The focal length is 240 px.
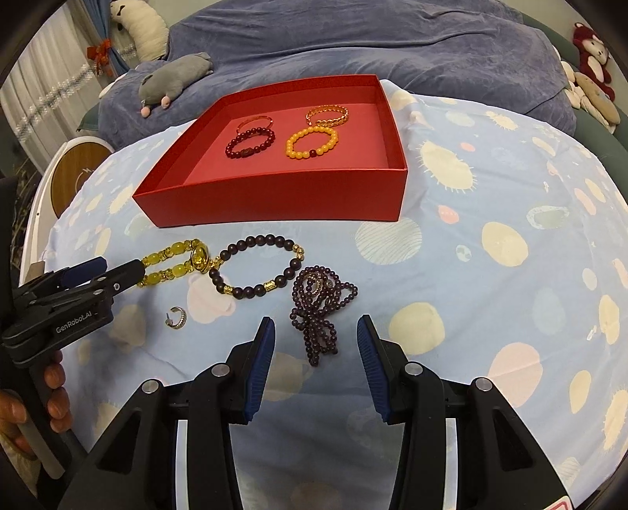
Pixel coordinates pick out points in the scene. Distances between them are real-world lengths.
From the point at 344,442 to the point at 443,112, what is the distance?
400mm

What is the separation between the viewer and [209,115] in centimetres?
28.0

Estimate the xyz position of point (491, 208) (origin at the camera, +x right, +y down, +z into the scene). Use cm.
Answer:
(15.7, -5.0, 17.1)

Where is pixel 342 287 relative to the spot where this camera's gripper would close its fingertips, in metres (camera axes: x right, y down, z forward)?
(0.016, -0.022, 0.025)

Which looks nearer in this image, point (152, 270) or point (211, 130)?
point (152, 270)

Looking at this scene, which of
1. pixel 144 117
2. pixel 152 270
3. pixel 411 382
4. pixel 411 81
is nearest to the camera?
pixel 411 382

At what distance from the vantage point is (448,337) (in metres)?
0.13

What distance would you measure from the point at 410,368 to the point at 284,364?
3.24 inches

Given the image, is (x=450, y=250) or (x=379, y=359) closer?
(x=379, y=359)

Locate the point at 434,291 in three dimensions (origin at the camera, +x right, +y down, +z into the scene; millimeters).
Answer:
(77, 18, 143)

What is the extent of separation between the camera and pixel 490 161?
0.670 ft

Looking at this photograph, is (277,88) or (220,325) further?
(277,88)

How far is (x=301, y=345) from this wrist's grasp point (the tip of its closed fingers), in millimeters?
19

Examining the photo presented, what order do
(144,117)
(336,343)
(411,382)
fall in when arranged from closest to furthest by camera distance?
1. (411,382)
2. (336,343)
3. (144,117)

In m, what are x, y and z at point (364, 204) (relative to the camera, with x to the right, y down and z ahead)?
(0.035, -0.042, 0.165)

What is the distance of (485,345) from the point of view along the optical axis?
0.12m

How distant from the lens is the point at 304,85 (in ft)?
0.92

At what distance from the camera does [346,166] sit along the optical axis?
218 millimetres

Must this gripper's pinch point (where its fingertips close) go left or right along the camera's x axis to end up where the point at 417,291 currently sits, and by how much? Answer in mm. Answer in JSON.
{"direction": "right", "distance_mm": 64}

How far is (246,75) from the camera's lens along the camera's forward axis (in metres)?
0.72

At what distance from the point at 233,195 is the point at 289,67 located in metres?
0.81

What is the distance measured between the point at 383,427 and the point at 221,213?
0.640 feet

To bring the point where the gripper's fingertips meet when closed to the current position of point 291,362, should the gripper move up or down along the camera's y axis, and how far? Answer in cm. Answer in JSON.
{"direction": "down", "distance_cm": 2.2}

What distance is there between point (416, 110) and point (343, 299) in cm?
24.9

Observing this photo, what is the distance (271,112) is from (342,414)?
1.274 feet

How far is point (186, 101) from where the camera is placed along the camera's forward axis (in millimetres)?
730

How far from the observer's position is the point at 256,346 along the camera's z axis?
0.309ft
